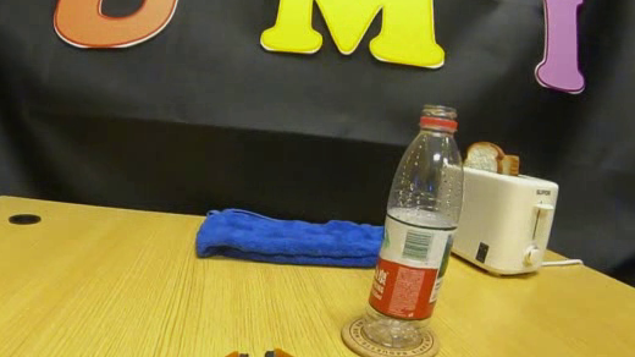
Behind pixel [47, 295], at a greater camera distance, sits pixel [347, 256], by twenty-four centimetres.
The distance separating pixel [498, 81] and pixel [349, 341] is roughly sixty-three centimetres.
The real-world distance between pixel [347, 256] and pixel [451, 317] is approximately eighteen centimetres.
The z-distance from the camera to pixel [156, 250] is forty-seven centimetres.
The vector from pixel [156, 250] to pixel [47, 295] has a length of nineteen centimetres.
